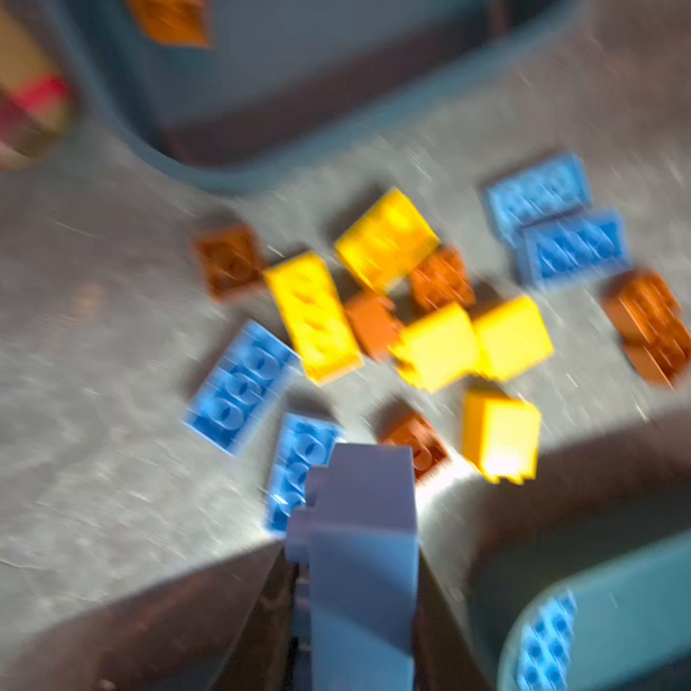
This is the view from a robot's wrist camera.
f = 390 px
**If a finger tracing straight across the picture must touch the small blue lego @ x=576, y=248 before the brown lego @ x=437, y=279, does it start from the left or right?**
right

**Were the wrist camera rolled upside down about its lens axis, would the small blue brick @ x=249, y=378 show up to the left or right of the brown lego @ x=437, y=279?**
right

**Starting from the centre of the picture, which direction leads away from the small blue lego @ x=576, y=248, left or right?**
left

